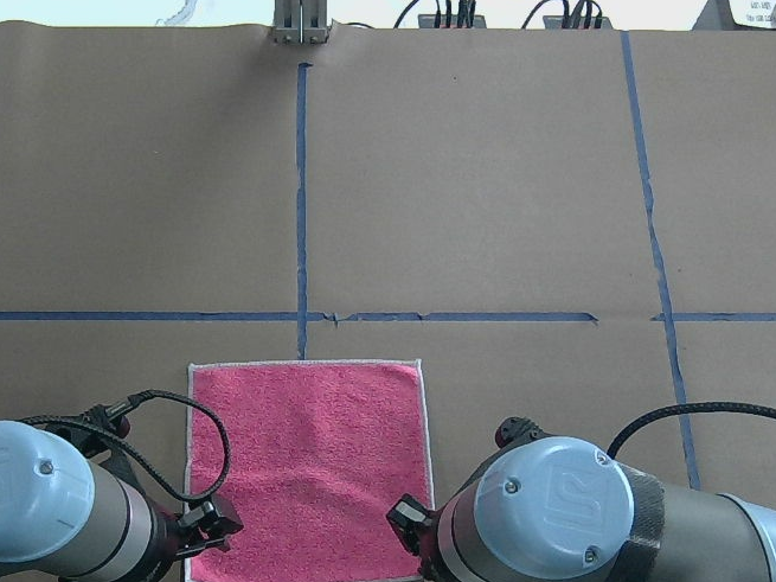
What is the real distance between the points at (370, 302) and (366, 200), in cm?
13.2
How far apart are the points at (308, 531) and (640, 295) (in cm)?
44.7
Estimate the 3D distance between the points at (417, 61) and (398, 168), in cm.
15.9
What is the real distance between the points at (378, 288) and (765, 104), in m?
0.535
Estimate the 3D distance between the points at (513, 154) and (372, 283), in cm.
24.0
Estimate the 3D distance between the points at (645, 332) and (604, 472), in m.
0.501
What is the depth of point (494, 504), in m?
0.458
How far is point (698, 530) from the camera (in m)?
0.466
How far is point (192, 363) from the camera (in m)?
0.878
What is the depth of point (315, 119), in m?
0.989
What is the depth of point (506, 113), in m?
0.994
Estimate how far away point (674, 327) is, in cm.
89.5
